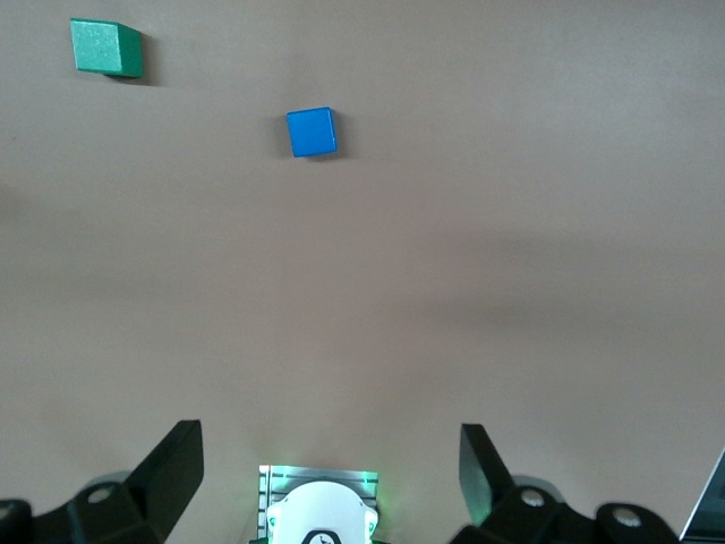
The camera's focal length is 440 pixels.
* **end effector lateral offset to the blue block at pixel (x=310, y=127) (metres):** 0.05 left
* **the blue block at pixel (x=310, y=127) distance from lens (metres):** 0.50
